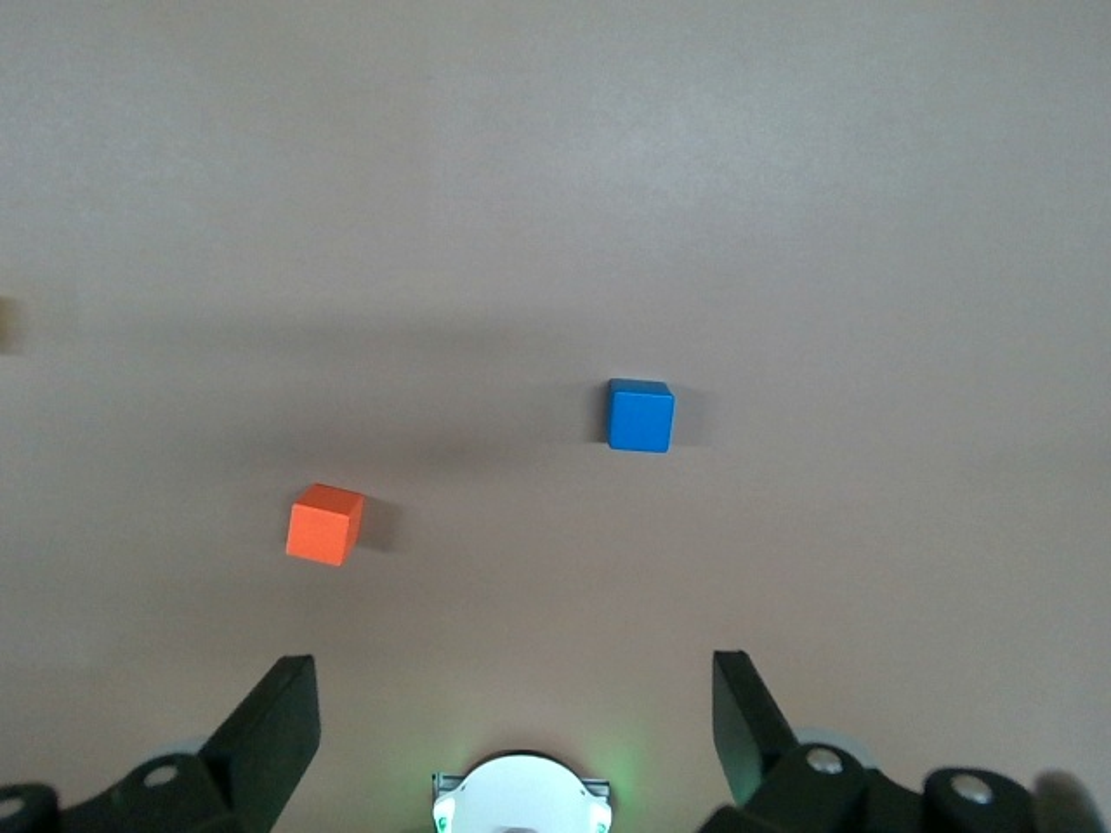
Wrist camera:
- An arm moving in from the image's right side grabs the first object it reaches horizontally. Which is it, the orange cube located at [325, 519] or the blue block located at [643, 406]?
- the blue block
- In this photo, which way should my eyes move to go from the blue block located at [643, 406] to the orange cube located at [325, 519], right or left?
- left
